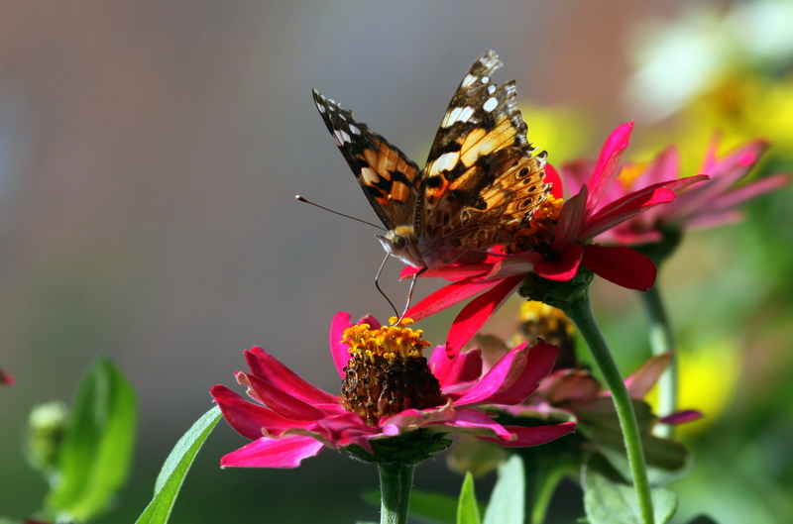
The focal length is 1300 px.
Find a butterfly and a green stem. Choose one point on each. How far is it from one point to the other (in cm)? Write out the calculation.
Butterfly: pixel (452, 173), depth ≈ 23.9 cm
Green stem: pixel (661, 347), depth ≈ 26.0 cm
Offset in the image plane ≈ 5.4 cm
Depth offset = 26.0 - 23.9 = 2.1 cm
Total distance = sqrt(offset in the image plane^2 + depth offset^2) = sqrt(5.4^2 + 2.1^2) = 5.8 cm
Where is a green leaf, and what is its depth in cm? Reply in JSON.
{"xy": [94, 444], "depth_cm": 26.8}
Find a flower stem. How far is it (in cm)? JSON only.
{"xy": [619, 398], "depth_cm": 20.1}
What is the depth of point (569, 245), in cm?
21.2
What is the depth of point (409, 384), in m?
0.215
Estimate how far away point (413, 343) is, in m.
0.226
